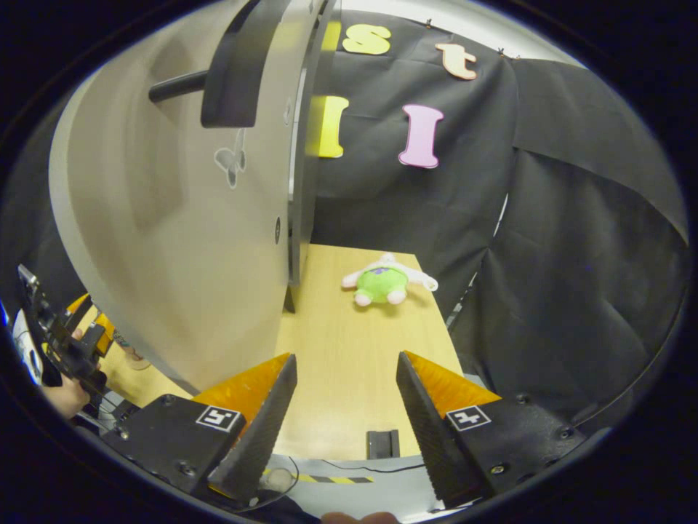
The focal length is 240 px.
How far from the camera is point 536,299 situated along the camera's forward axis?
672 millimetres

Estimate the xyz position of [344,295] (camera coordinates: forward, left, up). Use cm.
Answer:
(63.9, 1.3, -10.6)

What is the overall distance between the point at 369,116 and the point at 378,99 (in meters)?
0.095

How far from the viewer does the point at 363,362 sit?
455mm

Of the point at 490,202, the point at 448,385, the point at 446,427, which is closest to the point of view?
the point at 446,427

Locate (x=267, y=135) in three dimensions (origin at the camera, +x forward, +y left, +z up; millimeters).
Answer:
(181, 77, 139)

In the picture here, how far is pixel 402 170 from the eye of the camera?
0.786m

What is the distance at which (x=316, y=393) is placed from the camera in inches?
14.85

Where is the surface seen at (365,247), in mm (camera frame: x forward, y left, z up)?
(966, -69, 70)

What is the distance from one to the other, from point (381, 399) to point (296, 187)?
465mm

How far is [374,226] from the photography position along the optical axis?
0.915 meters

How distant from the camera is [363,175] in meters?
0.806

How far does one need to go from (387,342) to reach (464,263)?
68.3cm

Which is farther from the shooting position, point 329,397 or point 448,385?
point 329,397

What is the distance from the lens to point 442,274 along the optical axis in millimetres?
1023

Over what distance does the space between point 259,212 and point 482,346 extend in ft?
3.891

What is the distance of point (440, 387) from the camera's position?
96 mm

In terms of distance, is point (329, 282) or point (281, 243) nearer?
point (281, 243)

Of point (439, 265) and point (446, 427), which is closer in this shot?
point (446, 427)

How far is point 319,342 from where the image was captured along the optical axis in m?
0.492

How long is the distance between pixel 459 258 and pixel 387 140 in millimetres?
646

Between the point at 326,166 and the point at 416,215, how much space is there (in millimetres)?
406

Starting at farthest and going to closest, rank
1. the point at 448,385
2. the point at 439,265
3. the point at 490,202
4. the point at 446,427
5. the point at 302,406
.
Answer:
the point at 439,265
the point at 490,202
the point at 302,406
the point at 448,385
the point at 446,427
